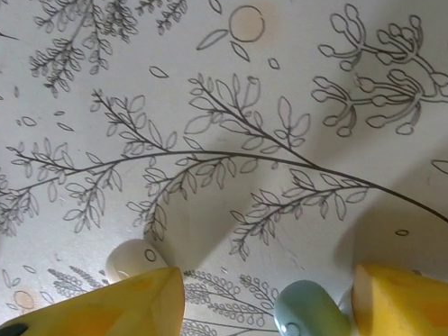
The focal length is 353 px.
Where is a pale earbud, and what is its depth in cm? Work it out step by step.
Pixel: (136, 259)
Opposite edges: (106, 265), (156, 250)
Apparent size = √((156 − 106)² + (265 − 250)²) = 52 px
Physical size ≈ 1.5 cm
Distance from the camera = focal length × physical size / apparent size = 353 × 1.5 / 52 = 10.2 cm
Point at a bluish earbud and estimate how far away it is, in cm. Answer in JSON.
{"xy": [310, 324], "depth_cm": 8.3}
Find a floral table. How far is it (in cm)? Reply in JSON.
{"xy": [246, 68], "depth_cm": 8.9}
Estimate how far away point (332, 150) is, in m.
0.088
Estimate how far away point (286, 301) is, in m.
0.087
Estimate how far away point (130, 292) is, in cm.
7.6
